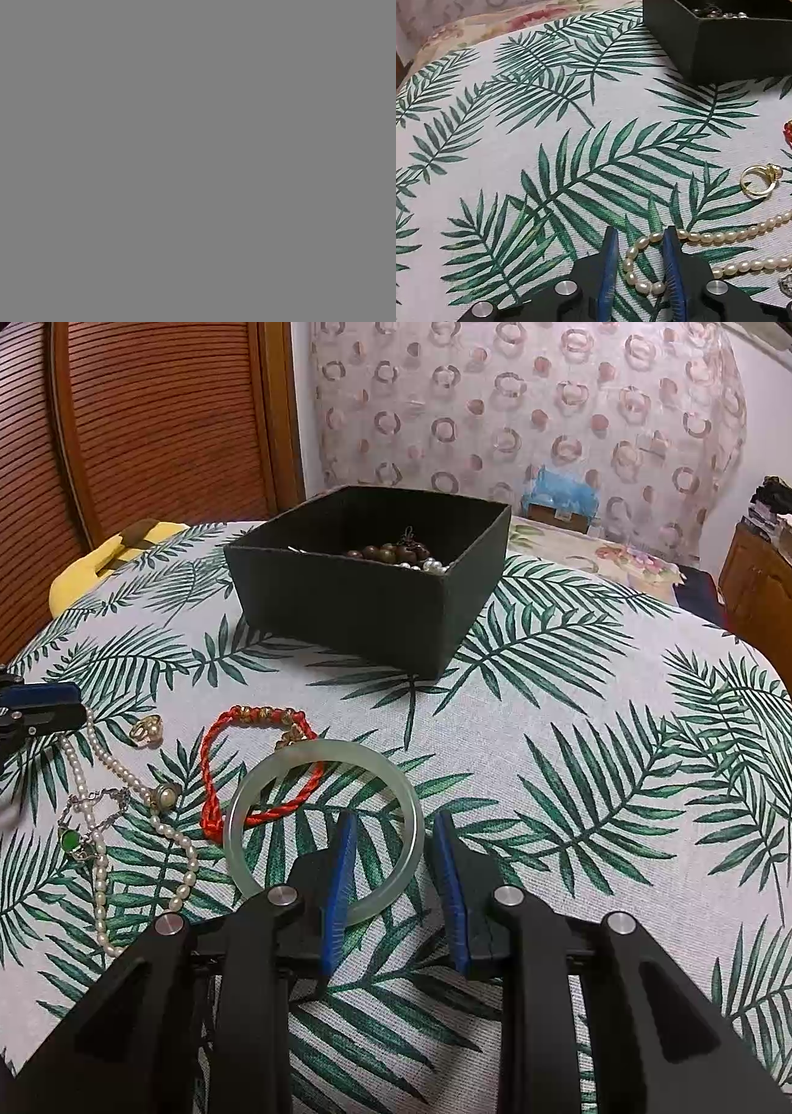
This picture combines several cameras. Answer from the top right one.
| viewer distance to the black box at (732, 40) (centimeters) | 16.2 |
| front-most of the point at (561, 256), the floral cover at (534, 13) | point at (561, 256) |
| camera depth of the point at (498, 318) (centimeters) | 6.8 |
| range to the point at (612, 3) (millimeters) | 1056 |
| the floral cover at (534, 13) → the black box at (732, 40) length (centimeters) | 114.0 |
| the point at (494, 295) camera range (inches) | 4.8 |
